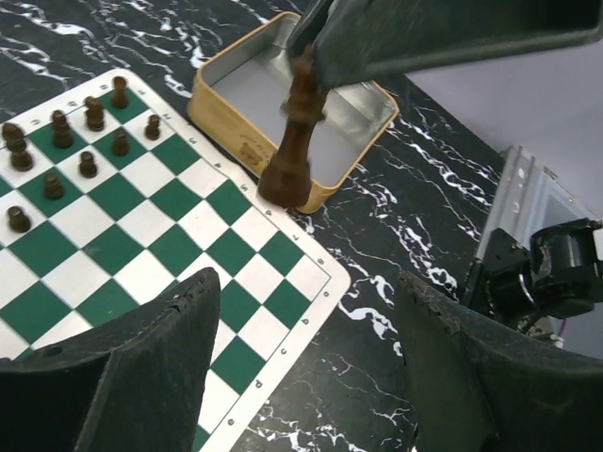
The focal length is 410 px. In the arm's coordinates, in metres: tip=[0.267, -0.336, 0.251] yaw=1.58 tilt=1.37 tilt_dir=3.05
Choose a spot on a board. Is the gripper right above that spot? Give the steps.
Board: pixel (168, 217)
Spot straight below the gripper: (192, 366)
Offset right in the image ≈ -0.040 m
Offset up in the image ≈ 0.131 m
Image right, in the arm's axes = (cos(yaw), sin(yaw)) = (cos(1.58), sin(1.58)) = (-0.009, 1.000)
Image up, in the arm's axes = (-sin(yaw), cos(yaw)) = (-1.000, -0.009)
Move = offset right * image right + offset up * image up = -0.040 * (-0.009, 1.000) + 0.131 * (-1.000, -0.009) = (-0.131, -0.041) m
New position = tip + move = (0.267, -0.336) + (-0.131, -0.041) = (0.136, -0.377) m
Length of the move = sqrt((-0.131)^2 + (-0.041)^2) = 0.137 m
Lined up (within 0.02 m)? 0.137 >= 0.02, so no
